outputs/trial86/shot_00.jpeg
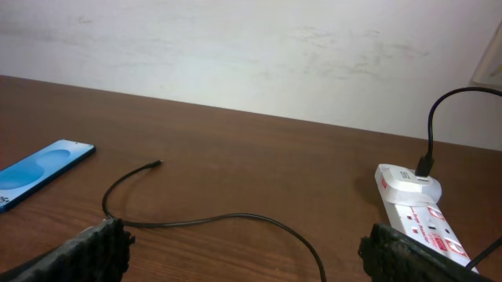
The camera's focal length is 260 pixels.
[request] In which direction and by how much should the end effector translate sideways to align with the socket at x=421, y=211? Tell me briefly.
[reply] Looks like 220 mm to the right.
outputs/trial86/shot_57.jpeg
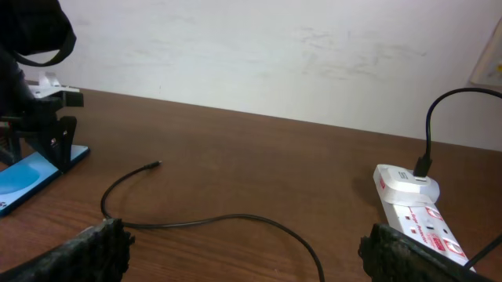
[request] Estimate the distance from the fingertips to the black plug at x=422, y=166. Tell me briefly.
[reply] Approximately 335 mm.
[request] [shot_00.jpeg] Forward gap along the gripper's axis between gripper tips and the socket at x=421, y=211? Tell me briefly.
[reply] 186 mm from the fingertips.
